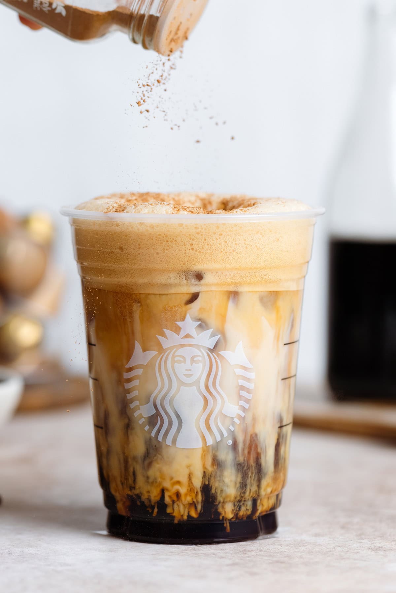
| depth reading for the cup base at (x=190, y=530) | 44.5 cm |
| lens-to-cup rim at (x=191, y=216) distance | 42.1 cm |
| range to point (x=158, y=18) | 44.7 cm |
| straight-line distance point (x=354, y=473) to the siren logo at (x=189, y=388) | 17.2 cm |
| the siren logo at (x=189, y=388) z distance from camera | 43.3 cm |
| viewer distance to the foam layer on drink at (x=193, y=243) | 42.5 cm |
